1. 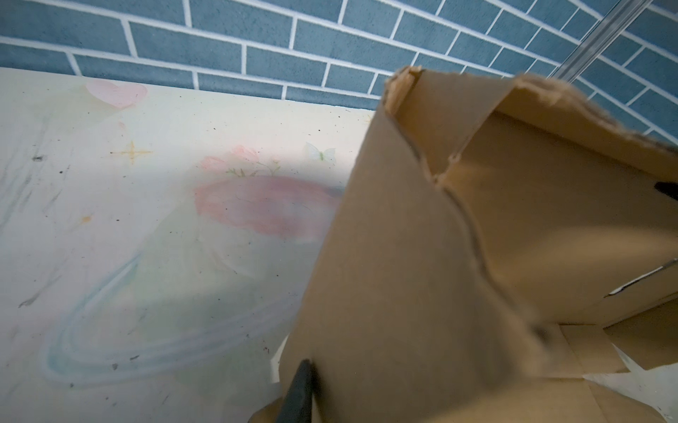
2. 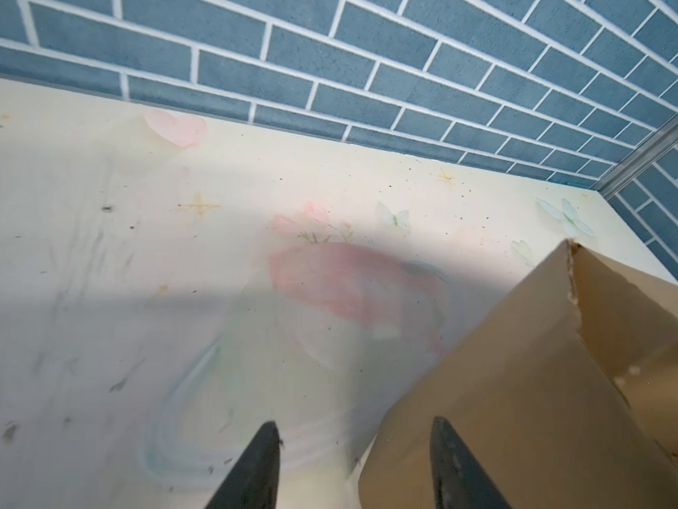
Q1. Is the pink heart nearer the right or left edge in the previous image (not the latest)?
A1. left

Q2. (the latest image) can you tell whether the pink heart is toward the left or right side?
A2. left

